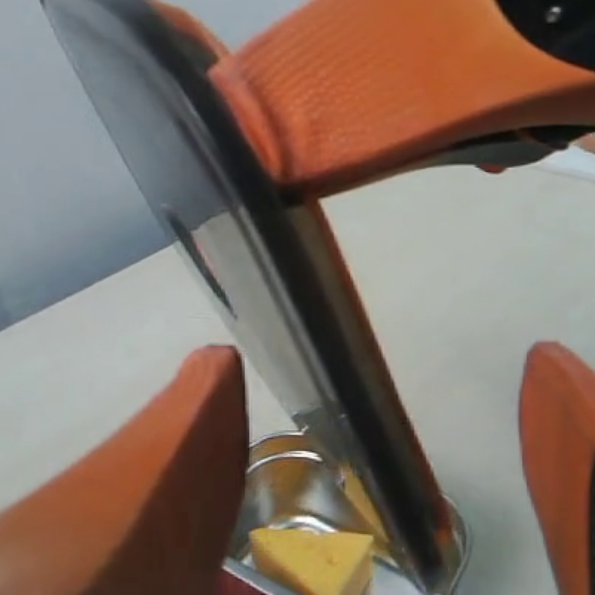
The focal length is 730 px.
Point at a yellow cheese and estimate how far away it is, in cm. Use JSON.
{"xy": [312, 558], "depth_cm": 41.0}
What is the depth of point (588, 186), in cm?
96.4
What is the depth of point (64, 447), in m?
0.542
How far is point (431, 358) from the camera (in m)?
0.628
